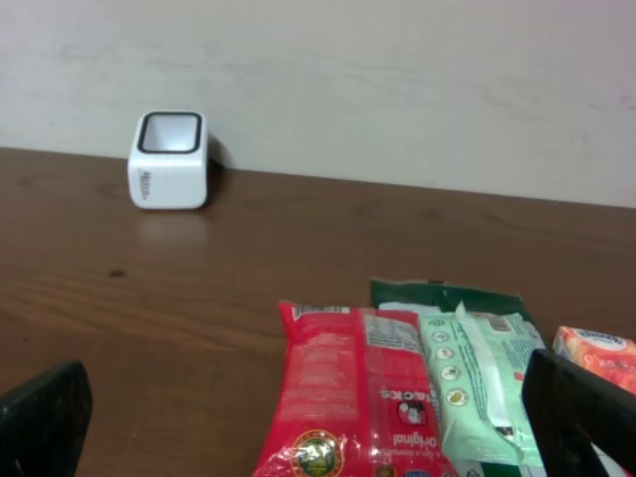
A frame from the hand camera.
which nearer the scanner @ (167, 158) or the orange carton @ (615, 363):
orange carton
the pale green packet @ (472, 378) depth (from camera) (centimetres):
27.5
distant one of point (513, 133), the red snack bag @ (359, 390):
point (513, 133)
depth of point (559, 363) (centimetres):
8.6
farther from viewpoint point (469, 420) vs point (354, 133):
point (354, 133)
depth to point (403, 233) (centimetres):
49.6
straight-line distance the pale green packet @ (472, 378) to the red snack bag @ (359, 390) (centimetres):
7.5
